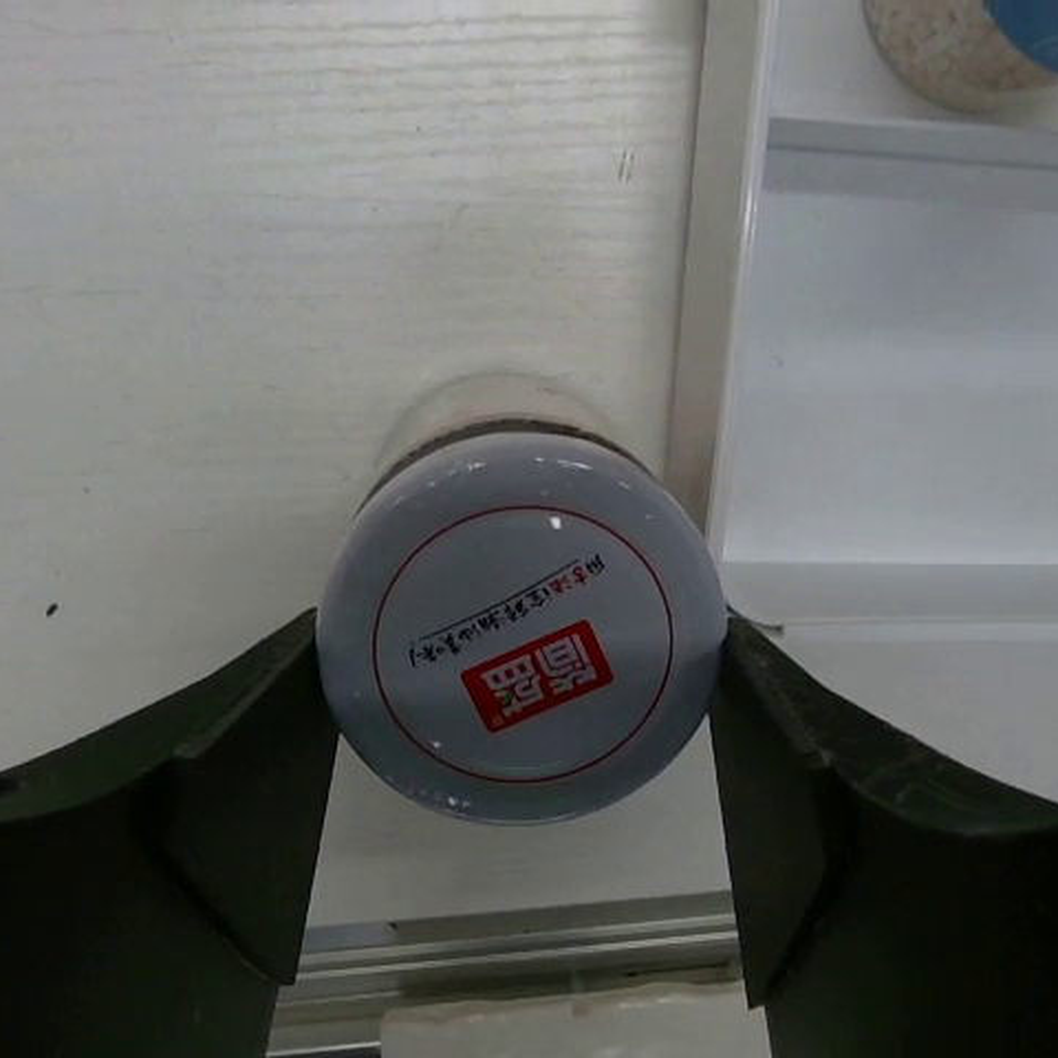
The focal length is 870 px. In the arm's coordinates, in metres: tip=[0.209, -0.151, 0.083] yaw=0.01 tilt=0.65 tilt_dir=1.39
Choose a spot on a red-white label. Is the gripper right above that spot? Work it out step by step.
Red-white label: at (558, 666)
Where the gripper would land: (527, 634)
Error right in the image: about 0.002 m
Error up in the image: about 0.003 m
Image right, in the arm's axes = (cos(yaw), sin(yaw)) = (cos(0.01), sin(0.01)) = (1.000, 0.010)
Image up, in the arm's axes = (-sin(yaw), cos(yaw)) = (-0.010, 1.000)
Move = error right * image right + error up * image up = 0.002 * (1.000, 0.010) + 0.003 * (-0.010, 1.000) = (0.002, 0.003) m
Target = tip + move = (0.209, -0.151) + (0.002, 0.003) = (0.211, -0.148) m
Length of the move = sqrt(0.002^2 + 0.003^2) = 0.004 m
Lined up (within 0.02 m)? 0.004 < 0.02, so yes
